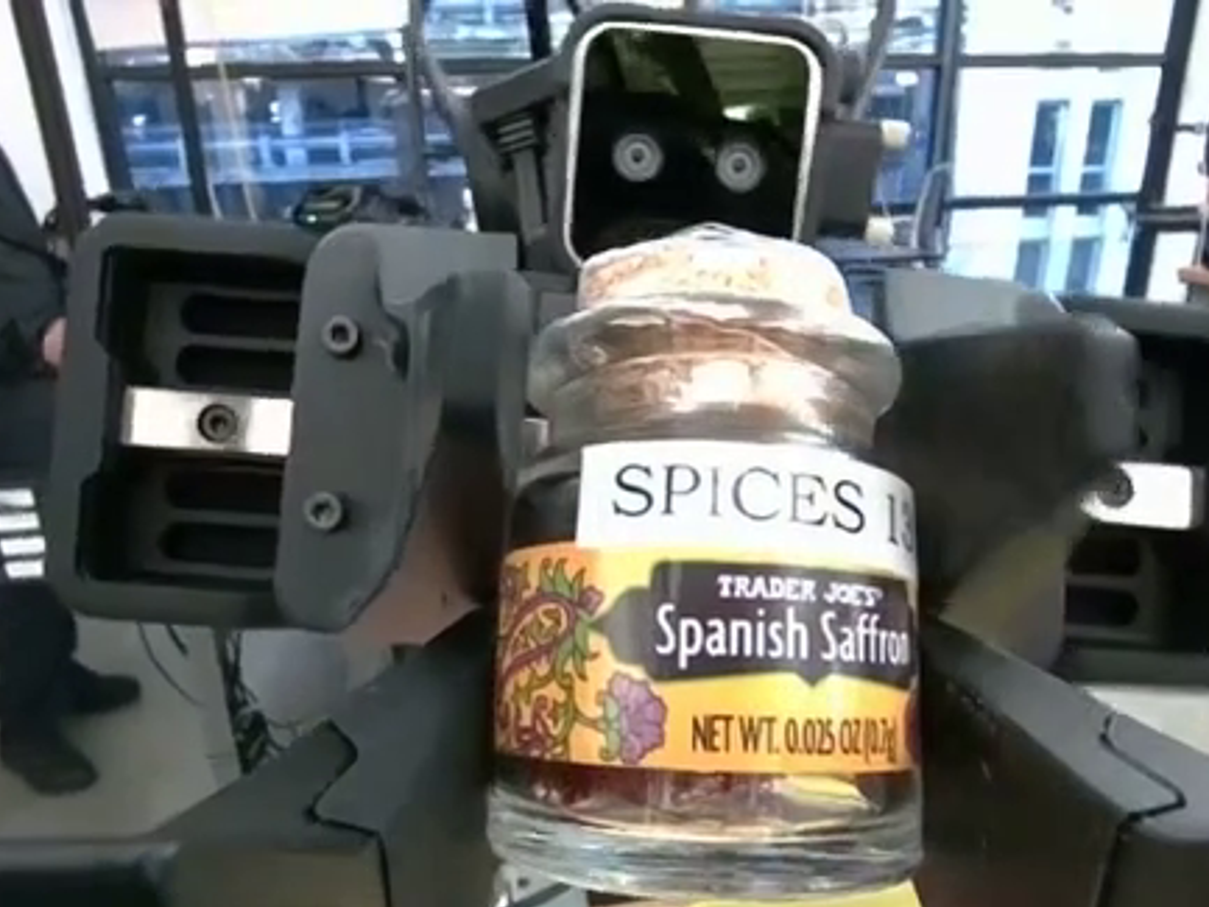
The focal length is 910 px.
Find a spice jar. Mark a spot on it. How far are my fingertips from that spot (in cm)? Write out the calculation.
Where the fingertips would meet: pixel (709, 649), depth ~ 10.9 cm
Spice jar: pixel (710, 570), depth ~ 7.6 cm
Ahead = object depth - fingertip depth = 7.6 - 10.9 = -3.3 cm
Right of the fingertips ~ -0.3 cm
Down from the fingertips ~ -1.2 cm
Total distance = sqrt(ahead**2 + right**2 + down**2) = sqrt((-3.3)**2 + (-0.3)**2 + (-1.2)**2) = 3.5 cm
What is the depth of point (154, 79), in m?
3.82
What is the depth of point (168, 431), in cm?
13.8
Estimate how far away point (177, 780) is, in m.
2.06
